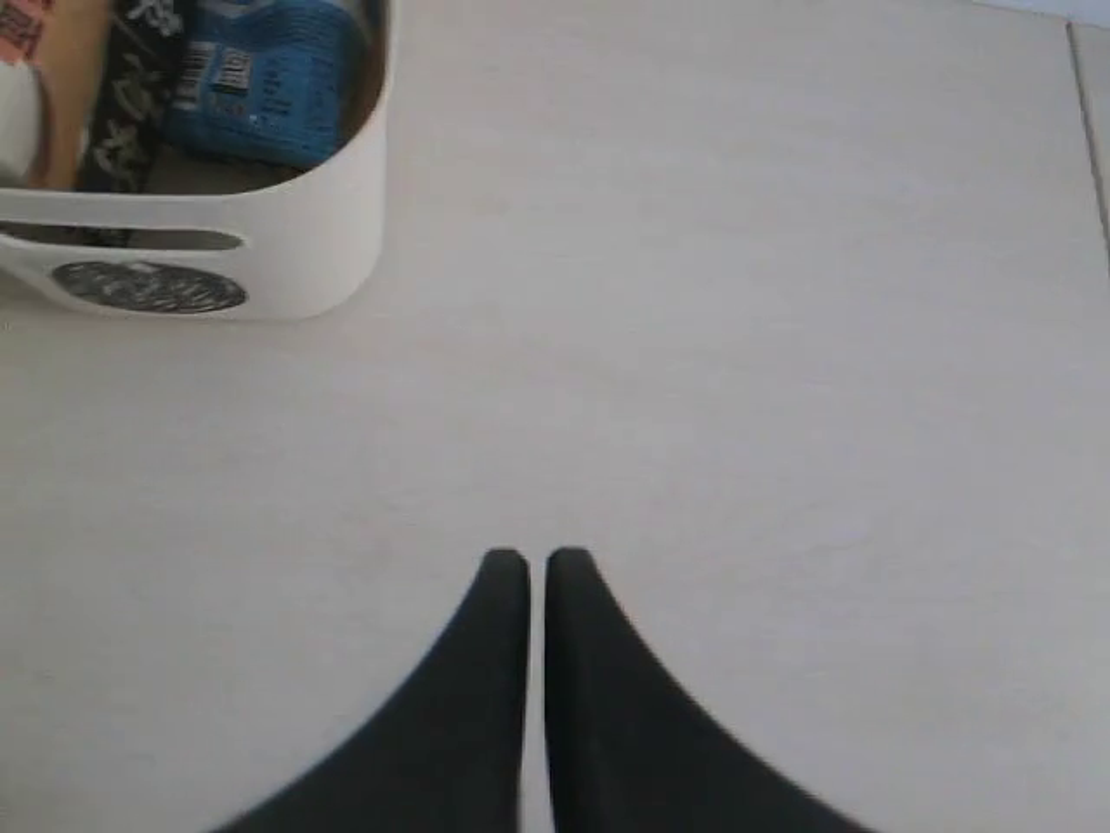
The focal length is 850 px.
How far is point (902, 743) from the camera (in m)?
0.377
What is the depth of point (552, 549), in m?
0.379
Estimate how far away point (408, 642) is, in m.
0.361
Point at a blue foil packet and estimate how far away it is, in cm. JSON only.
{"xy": [271, 68], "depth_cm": 34.4}
